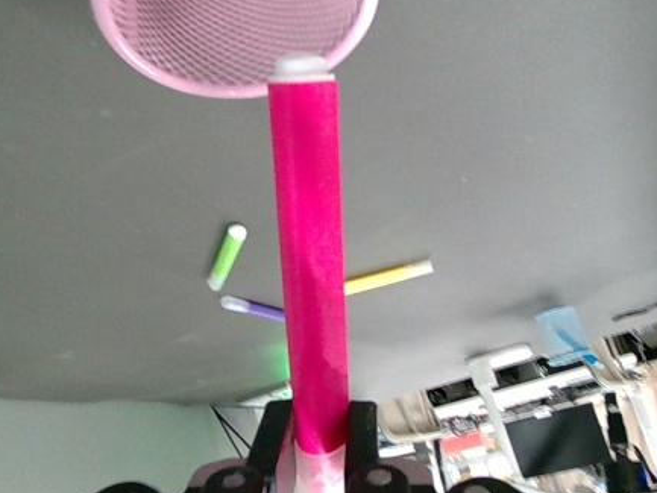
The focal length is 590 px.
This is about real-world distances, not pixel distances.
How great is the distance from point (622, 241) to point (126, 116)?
2.272 ft

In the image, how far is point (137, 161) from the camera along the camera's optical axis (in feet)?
1.34

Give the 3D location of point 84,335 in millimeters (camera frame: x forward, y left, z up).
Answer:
(708, 287, -105)

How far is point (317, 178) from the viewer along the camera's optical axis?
0.13m

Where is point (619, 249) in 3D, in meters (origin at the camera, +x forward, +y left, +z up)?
(0.834, -0.425, -0.005)

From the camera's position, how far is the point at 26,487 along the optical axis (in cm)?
88.8

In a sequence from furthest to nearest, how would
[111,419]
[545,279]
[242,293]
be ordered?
[111,419] → [545,279] → [242,293]

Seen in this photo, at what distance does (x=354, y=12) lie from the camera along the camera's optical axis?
20.3cm

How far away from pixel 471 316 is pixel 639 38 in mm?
679

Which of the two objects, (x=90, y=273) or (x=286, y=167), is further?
(x=90, y=273)

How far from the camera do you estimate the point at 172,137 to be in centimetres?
39.1

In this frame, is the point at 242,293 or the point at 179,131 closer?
the point at 179,131

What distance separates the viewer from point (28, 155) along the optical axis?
0.38 m

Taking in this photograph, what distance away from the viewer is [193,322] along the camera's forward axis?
2.439 feet

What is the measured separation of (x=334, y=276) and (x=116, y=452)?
1031 millimetres

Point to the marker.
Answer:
[307, 246]

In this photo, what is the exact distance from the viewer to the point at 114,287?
596 millimetres

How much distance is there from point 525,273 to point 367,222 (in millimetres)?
372
